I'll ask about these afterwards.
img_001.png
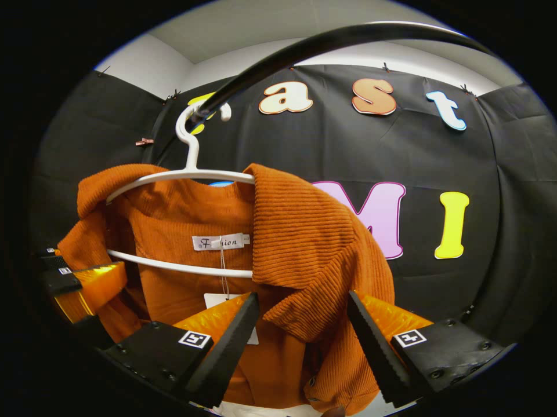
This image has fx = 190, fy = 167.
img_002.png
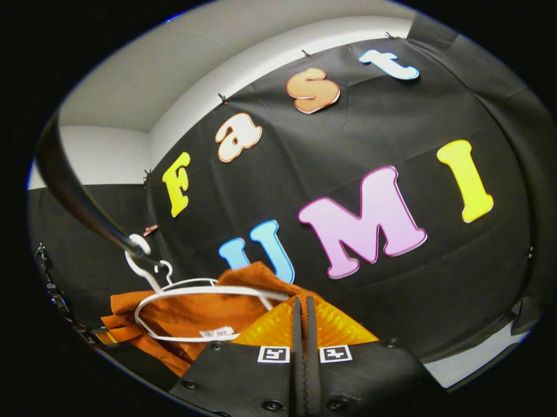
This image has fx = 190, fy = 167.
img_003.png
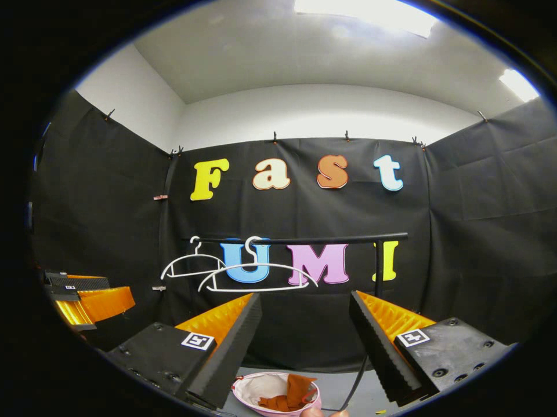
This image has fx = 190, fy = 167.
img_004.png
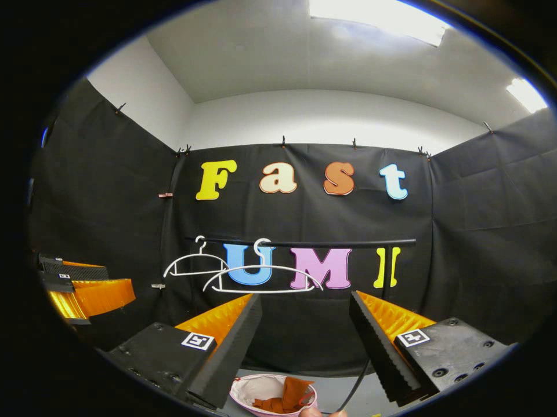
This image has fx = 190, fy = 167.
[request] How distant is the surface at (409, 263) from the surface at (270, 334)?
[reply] 97.6 cm
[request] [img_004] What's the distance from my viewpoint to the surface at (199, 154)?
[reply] 126.9 cm
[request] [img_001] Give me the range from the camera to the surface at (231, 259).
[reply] 16.6 cm
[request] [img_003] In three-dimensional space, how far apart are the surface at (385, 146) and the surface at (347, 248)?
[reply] 82.8 cm
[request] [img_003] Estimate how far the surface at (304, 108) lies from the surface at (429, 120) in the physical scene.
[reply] 143.2 cm
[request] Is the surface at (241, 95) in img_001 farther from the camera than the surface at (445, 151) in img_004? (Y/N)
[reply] N
